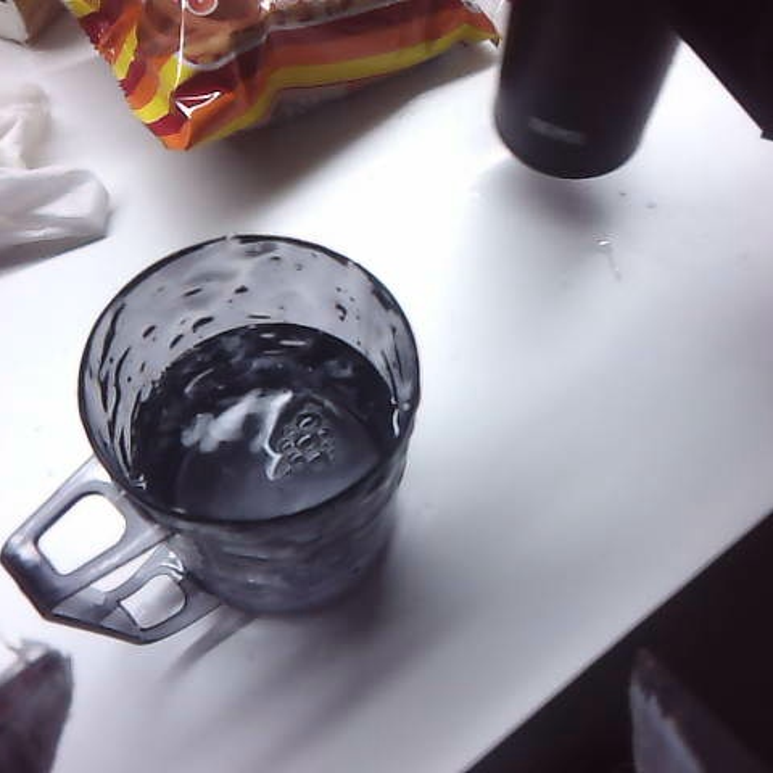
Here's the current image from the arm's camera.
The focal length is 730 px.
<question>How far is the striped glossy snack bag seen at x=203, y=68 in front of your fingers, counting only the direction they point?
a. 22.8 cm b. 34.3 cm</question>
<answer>a.</answer>
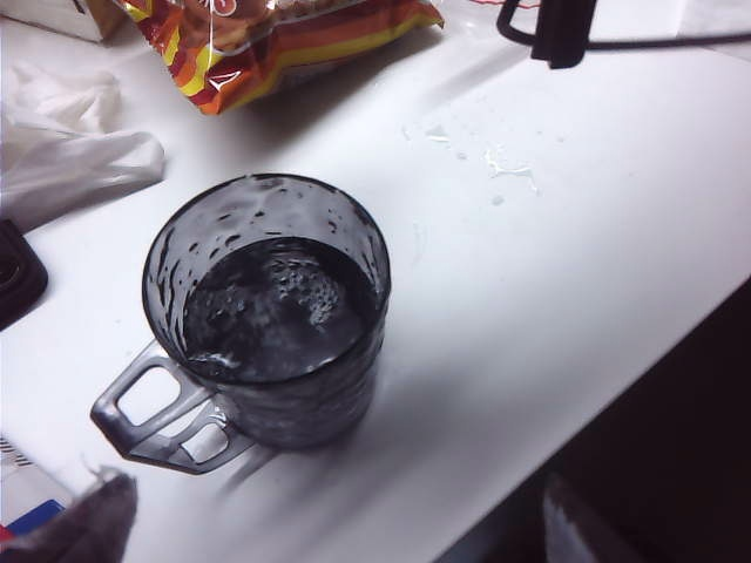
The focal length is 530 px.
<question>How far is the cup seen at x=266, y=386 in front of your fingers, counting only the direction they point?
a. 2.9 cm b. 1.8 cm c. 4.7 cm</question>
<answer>c.</answer>
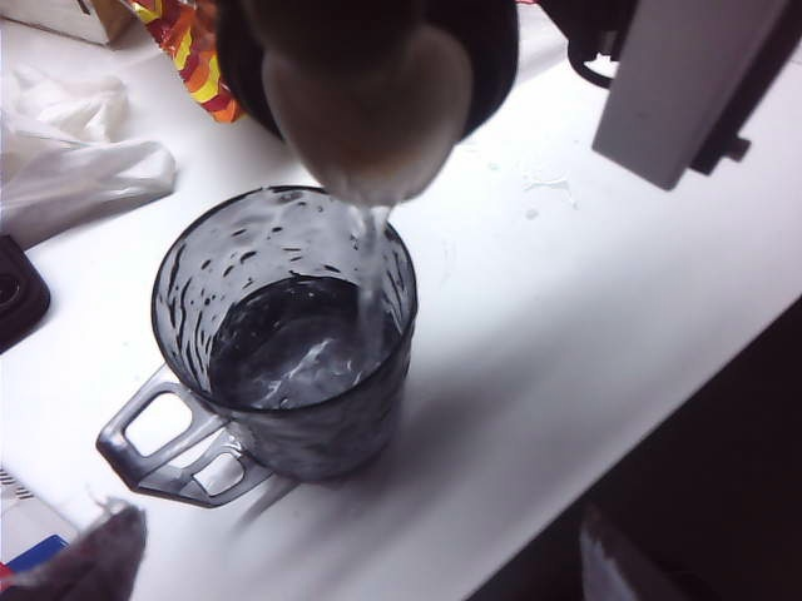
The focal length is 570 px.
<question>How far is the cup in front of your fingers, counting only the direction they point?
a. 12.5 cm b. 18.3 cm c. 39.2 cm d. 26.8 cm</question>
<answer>a.</answer>
